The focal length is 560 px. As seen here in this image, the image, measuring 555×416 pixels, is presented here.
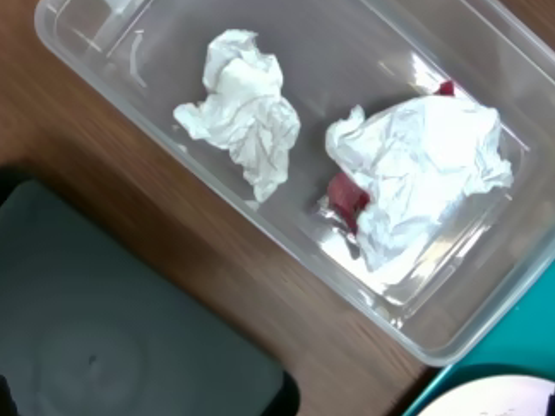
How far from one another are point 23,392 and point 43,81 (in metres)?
0.232

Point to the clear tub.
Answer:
(163, 2)

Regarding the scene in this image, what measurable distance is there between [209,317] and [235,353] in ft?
0.109

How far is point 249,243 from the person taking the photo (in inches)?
16.50

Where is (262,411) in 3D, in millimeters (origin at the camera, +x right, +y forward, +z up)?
(-11, 417, -153)

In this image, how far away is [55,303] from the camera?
41.3 centimetres

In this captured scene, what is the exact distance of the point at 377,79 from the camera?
416 millimetres

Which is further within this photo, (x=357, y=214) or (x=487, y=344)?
(x=487, y=344)

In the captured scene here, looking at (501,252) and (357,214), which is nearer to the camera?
(357,214)

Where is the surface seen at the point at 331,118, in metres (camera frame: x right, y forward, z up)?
(0.040, 0.417, 0.066)

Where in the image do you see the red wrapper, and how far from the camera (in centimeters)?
[348,204], 38.0 centimeters

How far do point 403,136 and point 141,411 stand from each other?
0.276 m

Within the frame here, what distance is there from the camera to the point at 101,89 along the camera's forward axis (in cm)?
32.0

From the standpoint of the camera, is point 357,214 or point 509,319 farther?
point 509,319

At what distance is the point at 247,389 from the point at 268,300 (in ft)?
0.224

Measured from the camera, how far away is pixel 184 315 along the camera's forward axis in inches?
16.36

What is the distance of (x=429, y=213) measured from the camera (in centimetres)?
37.2

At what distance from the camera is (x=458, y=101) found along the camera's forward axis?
0.375 meters

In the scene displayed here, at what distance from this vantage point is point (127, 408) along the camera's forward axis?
415mm
